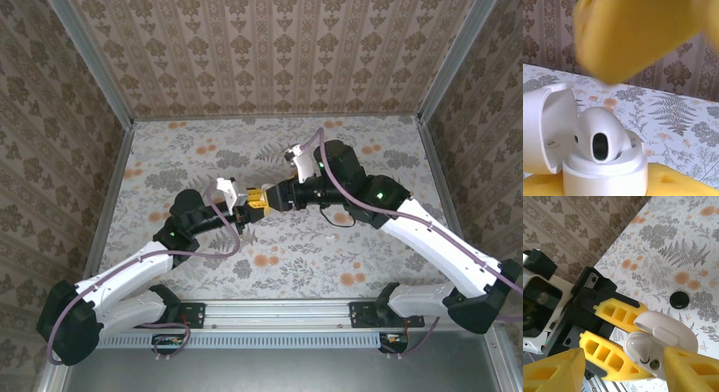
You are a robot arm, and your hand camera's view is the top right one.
Find the distance between the white earbud at <601, 142> and the camera. Measure in centimeters. Roughly is fine. Just the number.
Answer: 7
